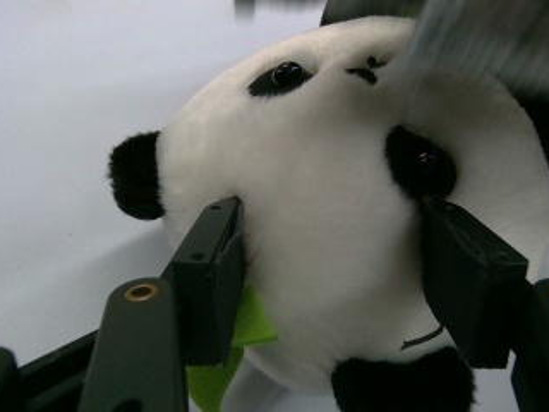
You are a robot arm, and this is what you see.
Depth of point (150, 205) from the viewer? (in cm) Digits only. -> 12.5
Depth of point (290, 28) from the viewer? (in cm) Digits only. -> 34.0
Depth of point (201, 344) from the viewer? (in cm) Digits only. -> 7.0
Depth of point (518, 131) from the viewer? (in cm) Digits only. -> 8.7
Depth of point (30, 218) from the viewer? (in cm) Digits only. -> 16.5
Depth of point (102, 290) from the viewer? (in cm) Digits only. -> 15.3
